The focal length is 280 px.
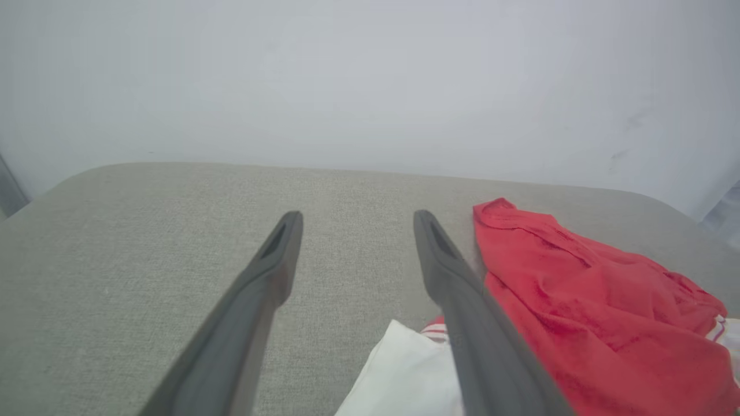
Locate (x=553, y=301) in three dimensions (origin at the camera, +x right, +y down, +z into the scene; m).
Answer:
(0.148, 0.081, 0.218)

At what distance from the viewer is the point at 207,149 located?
60.9 cm

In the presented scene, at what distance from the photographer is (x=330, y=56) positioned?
53.0 cm

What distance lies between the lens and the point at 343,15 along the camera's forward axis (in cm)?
49.6

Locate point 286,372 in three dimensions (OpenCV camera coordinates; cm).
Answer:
(-5.9, 12.8, 20.5)

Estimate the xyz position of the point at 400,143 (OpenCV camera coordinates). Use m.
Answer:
(0.075, -0.127, 0.639)

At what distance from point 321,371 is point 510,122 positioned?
0.635 metres

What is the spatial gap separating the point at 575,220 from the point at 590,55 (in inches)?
15.46

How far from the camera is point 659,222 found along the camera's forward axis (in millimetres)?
467

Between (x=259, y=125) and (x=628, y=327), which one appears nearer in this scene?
(x=628, y=327)

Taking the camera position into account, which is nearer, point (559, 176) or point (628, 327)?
point (628, 327)

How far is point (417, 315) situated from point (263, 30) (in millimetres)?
528

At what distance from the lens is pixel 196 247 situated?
292 millimetres

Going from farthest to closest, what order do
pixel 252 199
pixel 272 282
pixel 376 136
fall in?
pixel 376 136 → pixel 252 199 → pixel 272 282

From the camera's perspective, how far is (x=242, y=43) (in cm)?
50.5

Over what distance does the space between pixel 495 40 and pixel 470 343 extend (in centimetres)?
62.7

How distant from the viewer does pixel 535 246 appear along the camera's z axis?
304 mm

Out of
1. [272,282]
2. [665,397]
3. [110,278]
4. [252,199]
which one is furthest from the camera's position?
[252,199]

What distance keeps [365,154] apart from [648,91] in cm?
67.4

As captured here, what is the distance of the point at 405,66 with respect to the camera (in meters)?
0.551

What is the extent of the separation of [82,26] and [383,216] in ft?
2.046

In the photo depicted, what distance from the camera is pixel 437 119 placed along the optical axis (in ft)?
2.022

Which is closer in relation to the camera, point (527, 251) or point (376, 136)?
point (527, 251)
